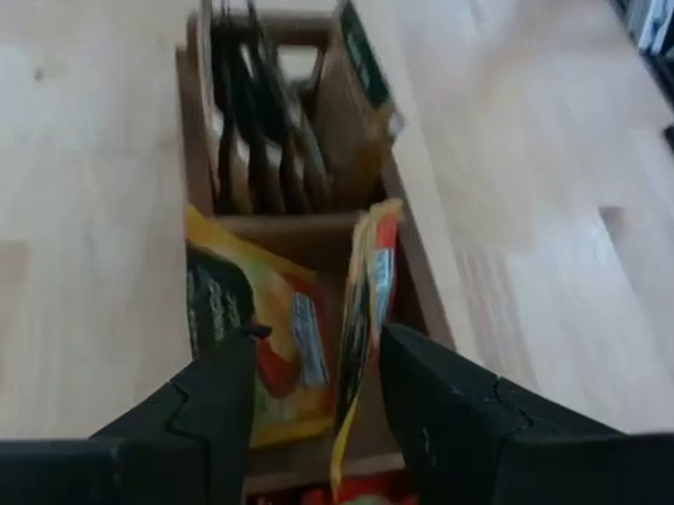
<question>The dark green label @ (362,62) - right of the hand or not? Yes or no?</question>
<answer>yes</answer>
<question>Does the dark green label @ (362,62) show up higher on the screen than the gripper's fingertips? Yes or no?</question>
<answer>Yes.</answer>
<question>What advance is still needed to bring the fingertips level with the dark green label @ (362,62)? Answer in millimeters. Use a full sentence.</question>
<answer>Projected onto the approach axis, the distance from the fingertips to the dark green label @ (362,62) comes to 66mm.</answer>
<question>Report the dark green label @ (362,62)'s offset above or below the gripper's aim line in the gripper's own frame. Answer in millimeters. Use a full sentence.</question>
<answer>In the gripper's frame, the dark green label @ (362,62) sits relative to its pointing line, up or down, at 65mm up.</answer>
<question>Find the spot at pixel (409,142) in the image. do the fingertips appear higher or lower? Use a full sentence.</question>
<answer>The fingertips are lower in the image.</answer>
